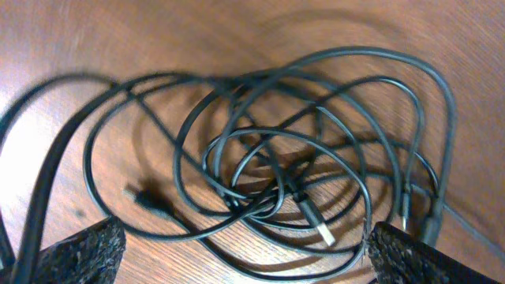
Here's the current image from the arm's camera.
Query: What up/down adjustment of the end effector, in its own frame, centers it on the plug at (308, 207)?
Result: Down by 23 millimeters.
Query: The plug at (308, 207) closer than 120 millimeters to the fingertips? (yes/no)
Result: Yes.
